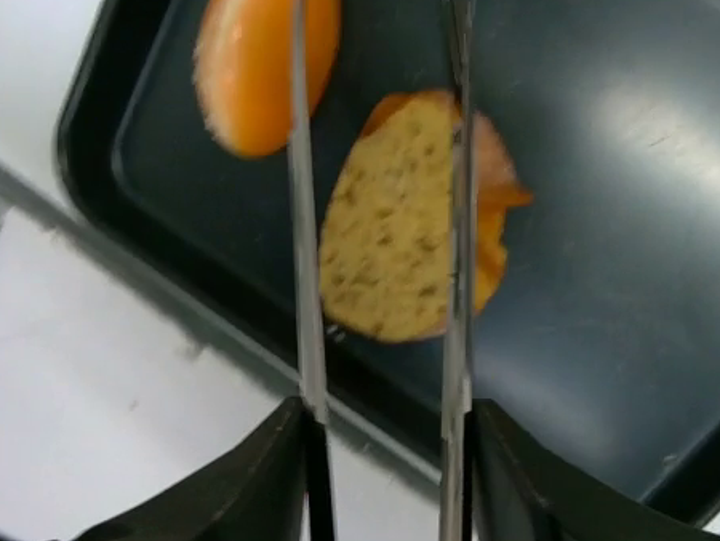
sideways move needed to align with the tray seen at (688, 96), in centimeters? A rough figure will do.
12 centimeters right
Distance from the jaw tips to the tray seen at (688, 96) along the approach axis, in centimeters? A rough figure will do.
Approx. 14 centimeters
